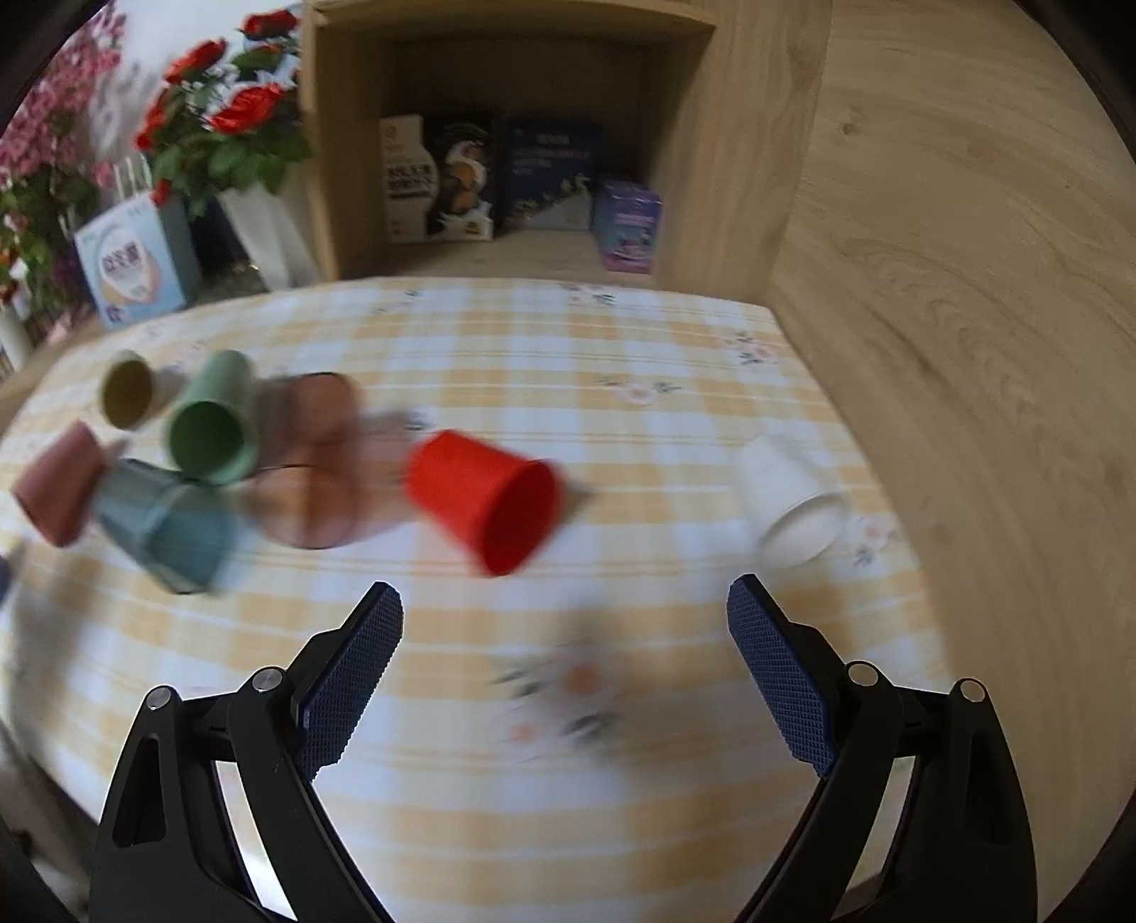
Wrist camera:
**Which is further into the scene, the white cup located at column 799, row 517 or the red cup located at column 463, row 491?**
The white cup.

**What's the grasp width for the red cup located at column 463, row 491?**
Approximately 4.9 centimetres.

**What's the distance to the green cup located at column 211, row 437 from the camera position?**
Approximately 25.2 centimetres.

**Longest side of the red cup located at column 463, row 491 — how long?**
Approximately 8.2 centimetres.

